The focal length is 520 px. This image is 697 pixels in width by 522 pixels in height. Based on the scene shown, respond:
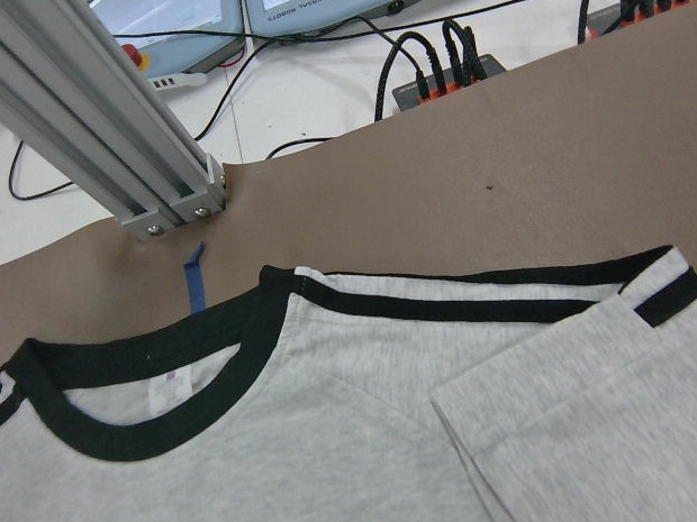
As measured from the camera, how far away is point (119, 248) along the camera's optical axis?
0.347 metres

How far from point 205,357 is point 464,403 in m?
0.145

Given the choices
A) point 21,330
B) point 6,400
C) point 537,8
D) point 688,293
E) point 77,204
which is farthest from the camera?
point 77,204

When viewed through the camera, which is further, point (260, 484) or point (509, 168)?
point (509, 168)

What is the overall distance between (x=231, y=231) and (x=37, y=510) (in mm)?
185

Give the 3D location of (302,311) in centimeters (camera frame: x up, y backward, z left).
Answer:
(-2.8, -28.4, 2.5)

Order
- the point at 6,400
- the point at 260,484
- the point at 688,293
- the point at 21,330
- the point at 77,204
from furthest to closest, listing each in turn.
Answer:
the point at 77,204 → the point at 21,330 → the point at 6,400 → the point at 260,484 → the point at 688,293

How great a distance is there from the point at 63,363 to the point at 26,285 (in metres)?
0.078

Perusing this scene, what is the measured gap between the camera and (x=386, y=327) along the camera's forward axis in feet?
0.885

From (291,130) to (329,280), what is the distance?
0.866 ft

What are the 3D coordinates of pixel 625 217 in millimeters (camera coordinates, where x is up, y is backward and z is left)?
(23, -271, -145)

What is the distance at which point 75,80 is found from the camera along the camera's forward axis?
23.9 centimetres

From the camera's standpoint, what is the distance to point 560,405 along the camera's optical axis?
8.98 inches

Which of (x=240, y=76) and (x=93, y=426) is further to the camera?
(x=240, y=76)

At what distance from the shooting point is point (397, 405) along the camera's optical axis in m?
0.253

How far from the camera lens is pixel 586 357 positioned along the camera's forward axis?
0.228m

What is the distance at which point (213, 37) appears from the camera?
1.823ft

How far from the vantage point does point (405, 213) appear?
0.306 metres

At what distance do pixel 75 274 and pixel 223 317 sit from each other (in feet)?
0.402

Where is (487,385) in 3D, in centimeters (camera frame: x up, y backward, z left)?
(-5.8, -24.3, -6.5)

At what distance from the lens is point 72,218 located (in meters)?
0.529

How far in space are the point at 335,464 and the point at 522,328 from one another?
4.39 inches

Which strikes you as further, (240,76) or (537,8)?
(240,76)
